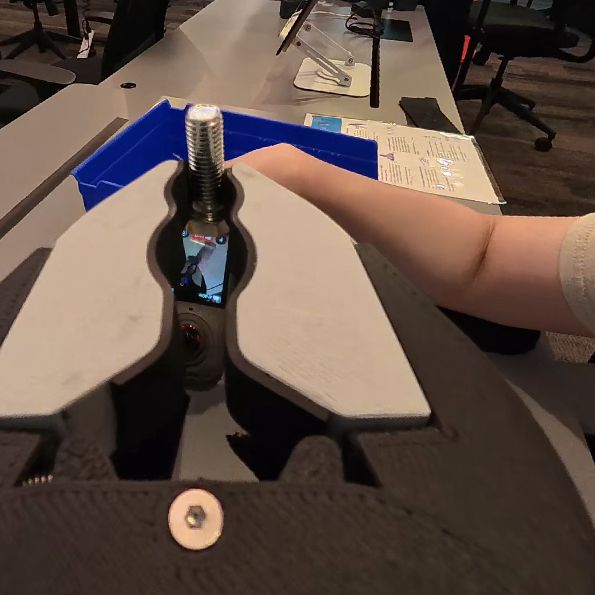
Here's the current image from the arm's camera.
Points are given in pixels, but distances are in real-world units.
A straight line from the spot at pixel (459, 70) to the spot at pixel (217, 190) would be 230.1 centimeters long.
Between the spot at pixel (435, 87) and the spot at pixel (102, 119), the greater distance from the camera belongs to the spot at pixel (435, 87).
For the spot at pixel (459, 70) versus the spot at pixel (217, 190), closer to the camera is the spot at pixel (217, 190).
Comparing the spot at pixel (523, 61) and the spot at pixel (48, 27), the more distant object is the spot at pixel (523, 61).
